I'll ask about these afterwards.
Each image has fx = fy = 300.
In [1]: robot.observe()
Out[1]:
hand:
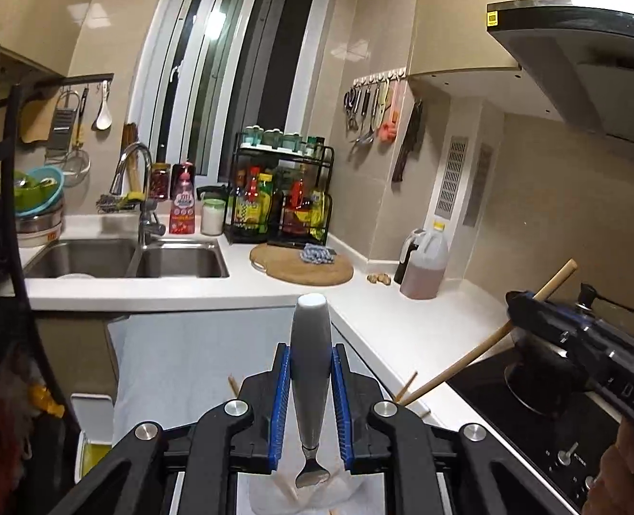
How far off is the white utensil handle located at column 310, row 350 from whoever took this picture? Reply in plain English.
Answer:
The depth of the white utensil handle located at column 310, row 350 is 0.107 metres.
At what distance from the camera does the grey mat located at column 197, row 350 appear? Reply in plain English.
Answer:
Along the camera's viewing axis, the grey mat located at column 197, row 350 is 0.550 metres out.
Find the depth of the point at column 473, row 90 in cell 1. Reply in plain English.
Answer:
The point at column 473, row 90 in cell 1 has a depth from the camera of 0.735 metres.
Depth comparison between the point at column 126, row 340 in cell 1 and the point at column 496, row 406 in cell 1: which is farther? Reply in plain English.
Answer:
As for the point at column 126, row 340 in cell 1 and the point at column 496, row 406 in cell 1, the farther away is the point at column 126, row 340 in cell 1.
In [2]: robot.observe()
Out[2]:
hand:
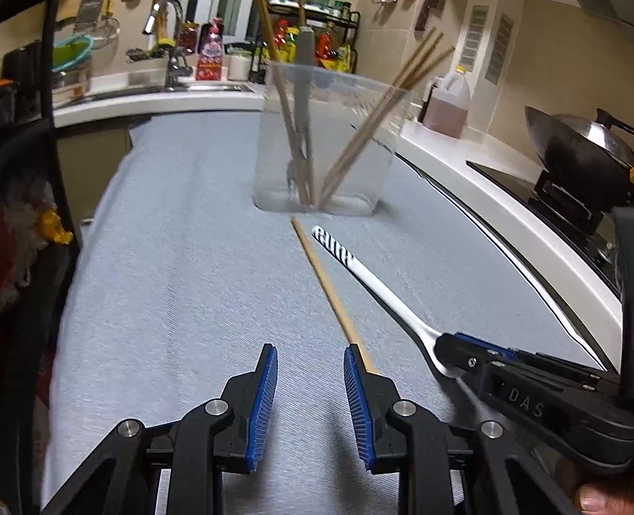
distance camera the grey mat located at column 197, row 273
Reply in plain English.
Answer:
From the viewpoint of this photo, the grey mat located at column 197, row 273 is 0.211 metres away.
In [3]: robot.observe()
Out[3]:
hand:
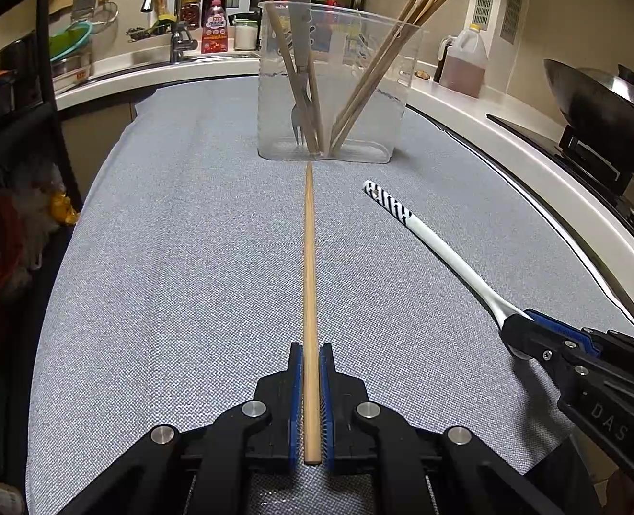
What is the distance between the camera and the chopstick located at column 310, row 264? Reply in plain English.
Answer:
Along the camera's viewing axis, the chopstick located at column 310, row 264 is 0.170 metres out.
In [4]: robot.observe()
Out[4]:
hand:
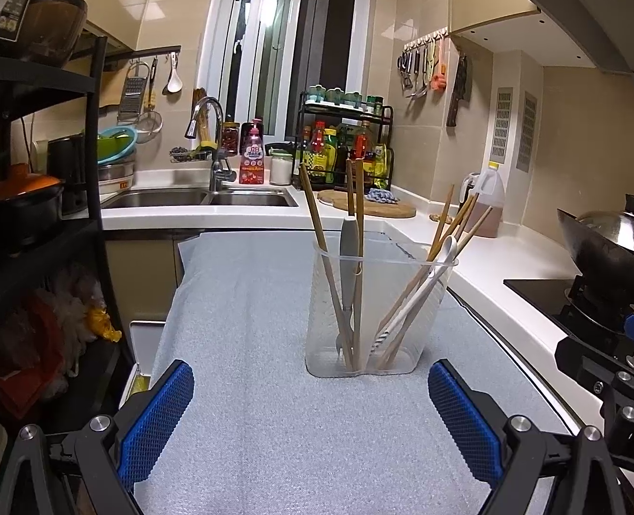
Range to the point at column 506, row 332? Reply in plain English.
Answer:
From where the picture was taken, the point at column 506, row 332 is about 0.387 metres away.
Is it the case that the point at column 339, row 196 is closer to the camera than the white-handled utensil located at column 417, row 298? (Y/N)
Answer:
N
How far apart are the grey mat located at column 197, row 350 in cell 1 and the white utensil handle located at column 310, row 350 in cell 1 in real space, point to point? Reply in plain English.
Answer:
The segment joining the grey mat located at column 197, row 350 in cell 1 and the white utensil handle located at column 310, row 350 in cell 1 has a length of 0.530 metres.
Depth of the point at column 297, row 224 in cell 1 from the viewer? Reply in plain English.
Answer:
The distance between the lens and the point at column 297, row 224 in cell 1 is 1.171 metres.
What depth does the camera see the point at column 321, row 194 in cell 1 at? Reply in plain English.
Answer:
From the lens, the point at column 321, row 194 in cell 1 is about 1.179 metres away.
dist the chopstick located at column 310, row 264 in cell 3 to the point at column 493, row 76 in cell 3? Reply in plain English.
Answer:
The chopstick located at column 310, row 264 in cell 3 and the point at column 493, row 76 in cell 3 sit about 1.043 metres from each other.
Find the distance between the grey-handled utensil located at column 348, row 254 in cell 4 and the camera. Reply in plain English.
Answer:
The camera depth at the grey-handled utensil located at column 348, row 254 in cell 4 is 0.265 metres.
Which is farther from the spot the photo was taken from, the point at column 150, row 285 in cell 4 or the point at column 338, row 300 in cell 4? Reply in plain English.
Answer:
Of the point at column 150, row 285 in cell 4 and the point at column 338, row 300 in cell 4, the one farther from the camera is the point at column 150, row 285 in cell 4.
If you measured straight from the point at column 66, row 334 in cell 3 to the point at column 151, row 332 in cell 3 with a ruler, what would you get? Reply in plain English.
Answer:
The actual distance between the point at column 66, row 334 in cell 3 and the point at column 151, row 332 in cell 3 is close to 0.056 metres.
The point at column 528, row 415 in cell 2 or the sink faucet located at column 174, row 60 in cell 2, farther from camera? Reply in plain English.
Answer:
Measured from the camera, the farther of the point at column 528, row 415 in cell 2 and the sink faucet located at column 174, row 60 in cell 2 is the sink faucet located at column 174, row 60 in cell 2.
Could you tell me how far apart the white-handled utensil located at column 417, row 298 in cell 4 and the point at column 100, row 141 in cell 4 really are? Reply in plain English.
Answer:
The straight-line distance between the white-handled utensil located at column 417, row 298 in cell 4 and the point at column 100, row 141 in cell 4 is 1.135 metres.
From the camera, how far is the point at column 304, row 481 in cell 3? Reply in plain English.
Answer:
The estimated depth of the point at column 304, row 481 in cell 3 from the camera is 0.087 metres.
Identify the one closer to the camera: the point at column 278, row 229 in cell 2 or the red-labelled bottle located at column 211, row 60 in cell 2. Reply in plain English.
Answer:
Looking at the point at column 278, row 229 in cell 2 and the red-labelled bottle located at column 211, row 60 in cell 2, what sits nearer the lens is the point at column 278, row 229 in cell 2.
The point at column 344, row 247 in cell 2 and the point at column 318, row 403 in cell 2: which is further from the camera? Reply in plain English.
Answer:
For the point at column 344, row 247 in cell 2 versus the point at column 318, row 403 in cell 2, the deeper object is the point at column 344, row 247 in cell 2.
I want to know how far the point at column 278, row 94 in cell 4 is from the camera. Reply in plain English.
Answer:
The point at column 278, row 94 in cell 4 lies at roughly 1.228 metres from the camera.
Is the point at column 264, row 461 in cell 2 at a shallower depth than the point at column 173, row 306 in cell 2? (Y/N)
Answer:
Y
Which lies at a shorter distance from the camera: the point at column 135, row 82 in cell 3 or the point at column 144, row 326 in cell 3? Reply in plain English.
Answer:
Checking the point at column 135, row 82 in cell 3 against the point at column 144, row 326 in cell 3, the one with less depth is the point at column 144, row 326 in cell 3.
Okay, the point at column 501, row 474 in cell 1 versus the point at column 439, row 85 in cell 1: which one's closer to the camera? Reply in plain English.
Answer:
Of the point at column 501, row 474 in cell 1 and the point at column 439, row 85 in cell 1, the one in front from the camera's view is the point at column 501, row 474 in cell 1.
